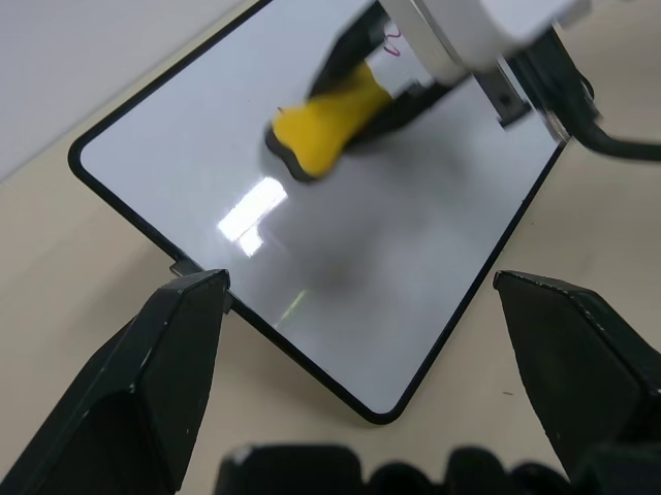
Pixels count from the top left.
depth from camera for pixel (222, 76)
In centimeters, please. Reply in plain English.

Roughly 21.2 cm from the viewpoint.

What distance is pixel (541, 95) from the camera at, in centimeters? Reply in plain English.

It's about 13.3 cm away.

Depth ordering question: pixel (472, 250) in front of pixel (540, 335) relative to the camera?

No

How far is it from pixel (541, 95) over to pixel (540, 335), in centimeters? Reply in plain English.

I get 8.9 cm.

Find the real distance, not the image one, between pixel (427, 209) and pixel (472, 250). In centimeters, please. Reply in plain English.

Close to 3.7 cm.

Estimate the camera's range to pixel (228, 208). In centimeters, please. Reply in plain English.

It's about 19.9 cm away.

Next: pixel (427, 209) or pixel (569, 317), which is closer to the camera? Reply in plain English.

The nearer one is pixel (569, 317).

